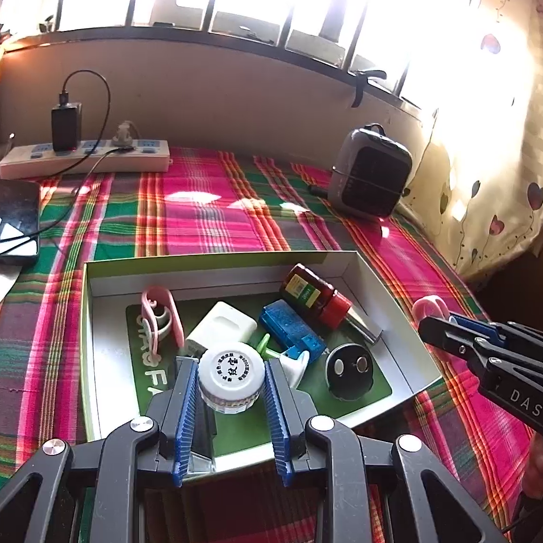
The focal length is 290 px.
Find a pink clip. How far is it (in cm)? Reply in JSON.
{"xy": [155, 296], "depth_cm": 20.3}
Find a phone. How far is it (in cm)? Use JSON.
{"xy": [7, 207], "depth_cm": 23.2}
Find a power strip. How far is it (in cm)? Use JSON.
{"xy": [36, 160], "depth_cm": 30.9}
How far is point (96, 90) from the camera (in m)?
0.394
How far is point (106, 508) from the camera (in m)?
0.045
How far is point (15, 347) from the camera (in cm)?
16.3
